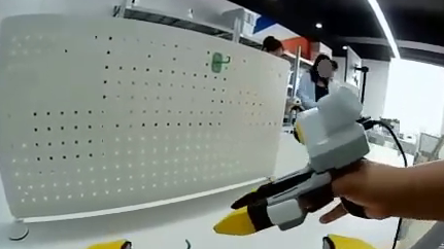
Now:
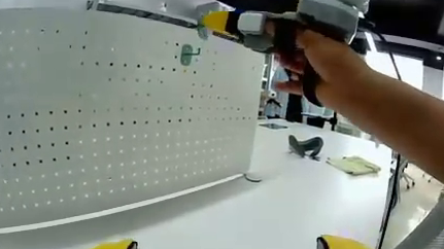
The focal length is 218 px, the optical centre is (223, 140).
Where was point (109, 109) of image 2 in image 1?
[137, 111]
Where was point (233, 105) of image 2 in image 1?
[258, 111]
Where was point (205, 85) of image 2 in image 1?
[232, 91]
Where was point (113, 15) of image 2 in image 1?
[145, 23]
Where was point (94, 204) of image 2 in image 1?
[122, 200]
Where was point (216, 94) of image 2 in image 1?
[243, 99]
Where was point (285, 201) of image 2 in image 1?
hidden
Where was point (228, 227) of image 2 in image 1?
hidden
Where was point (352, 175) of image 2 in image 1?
hidden
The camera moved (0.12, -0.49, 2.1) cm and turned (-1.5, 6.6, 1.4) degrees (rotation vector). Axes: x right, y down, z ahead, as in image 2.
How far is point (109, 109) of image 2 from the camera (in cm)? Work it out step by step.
In image 1: (137, 111)
Lens distortion: too large to triangulate
Depth ≈ 33.4 cm
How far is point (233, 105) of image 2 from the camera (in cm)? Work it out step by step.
In image 1: (258, 111)
Lens distortion: small
Corrected for the turn = (258, 111) rotated by (1.5, -6.6, -1.4) degrees = (232, 105)
Parallax in x = 232 − 233 = -1 px, too small to triangulate
Depth ≈ 55.1 cm
